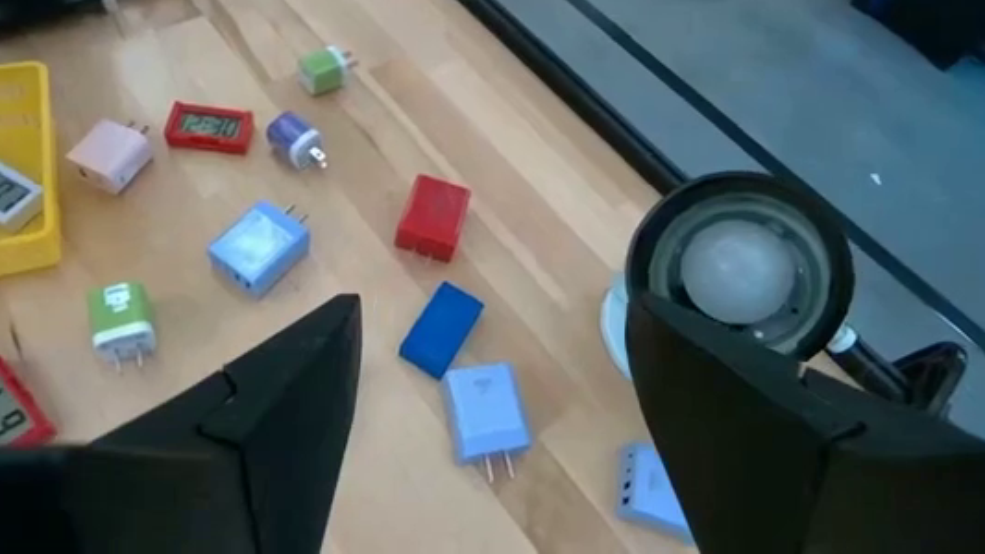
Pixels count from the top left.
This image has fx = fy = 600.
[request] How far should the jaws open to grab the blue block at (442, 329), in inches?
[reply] 1.4 inches.
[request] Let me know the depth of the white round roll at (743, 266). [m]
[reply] 0.327 meters.
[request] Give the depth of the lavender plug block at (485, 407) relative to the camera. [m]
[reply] 0.381 meters.
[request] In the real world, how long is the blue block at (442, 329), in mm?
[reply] 64 millimeters.
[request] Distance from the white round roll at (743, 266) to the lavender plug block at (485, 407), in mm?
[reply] 175 millimeters.
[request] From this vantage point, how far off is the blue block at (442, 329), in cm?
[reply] 41.6 centimeters.
